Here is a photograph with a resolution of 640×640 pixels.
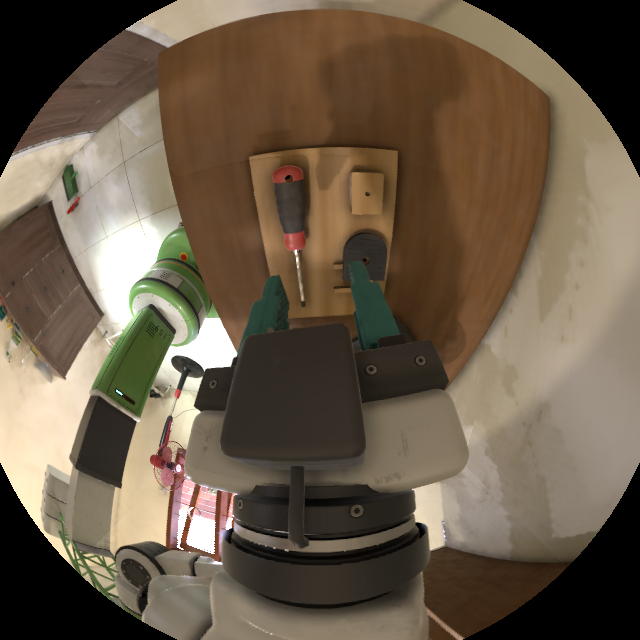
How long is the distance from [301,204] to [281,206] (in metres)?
0.021

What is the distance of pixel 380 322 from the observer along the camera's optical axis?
96 mm

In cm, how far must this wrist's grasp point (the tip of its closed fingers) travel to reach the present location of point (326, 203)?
13.0

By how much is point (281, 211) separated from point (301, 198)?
1.00 inches

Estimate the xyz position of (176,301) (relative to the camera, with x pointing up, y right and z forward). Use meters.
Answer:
(0.072, -0.561, 0.691)

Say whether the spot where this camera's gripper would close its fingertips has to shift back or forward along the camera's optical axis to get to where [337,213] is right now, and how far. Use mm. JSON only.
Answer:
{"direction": "forward", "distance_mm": 77}

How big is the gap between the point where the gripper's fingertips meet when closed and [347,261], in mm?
123

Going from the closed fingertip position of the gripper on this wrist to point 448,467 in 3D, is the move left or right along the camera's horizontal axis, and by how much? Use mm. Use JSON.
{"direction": "right", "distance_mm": 37}

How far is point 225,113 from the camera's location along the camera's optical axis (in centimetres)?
14.0

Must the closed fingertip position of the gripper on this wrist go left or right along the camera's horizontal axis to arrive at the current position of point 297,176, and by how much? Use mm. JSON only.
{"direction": "left", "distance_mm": 20}

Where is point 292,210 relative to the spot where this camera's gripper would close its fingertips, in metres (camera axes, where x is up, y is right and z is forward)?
(0.089, -0.027, 0.046)

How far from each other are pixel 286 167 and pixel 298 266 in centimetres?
12.8

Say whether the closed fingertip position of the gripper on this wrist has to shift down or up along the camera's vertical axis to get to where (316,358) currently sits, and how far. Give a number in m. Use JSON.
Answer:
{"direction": "down", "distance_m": 0.036}

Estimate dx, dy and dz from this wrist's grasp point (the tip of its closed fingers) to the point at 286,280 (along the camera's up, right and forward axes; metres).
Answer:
(0.030, -0.046, 0.141)

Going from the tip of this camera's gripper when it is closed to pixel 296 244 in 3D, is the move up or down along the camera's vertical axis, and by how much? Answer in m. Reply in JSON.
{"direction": "up", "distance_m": 0.061}

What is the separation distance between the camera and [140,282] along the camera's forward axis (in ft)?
2.071

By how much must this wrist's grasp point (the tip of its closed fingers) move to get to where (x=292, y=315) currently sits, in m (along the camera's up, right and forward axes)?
(-0.020, -0.043, 0.188)

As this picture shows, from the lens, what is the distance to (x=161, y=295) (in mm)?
660

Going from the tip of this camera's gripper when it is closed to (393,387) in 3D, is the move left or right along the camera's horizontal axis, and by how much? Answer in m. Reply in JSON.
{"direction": "right", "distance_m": 0.025}

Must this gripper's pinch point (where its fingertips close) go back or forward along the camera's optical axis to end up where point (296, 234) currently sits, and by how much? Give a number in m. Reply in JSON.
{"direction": "forward", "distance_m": 0.071}
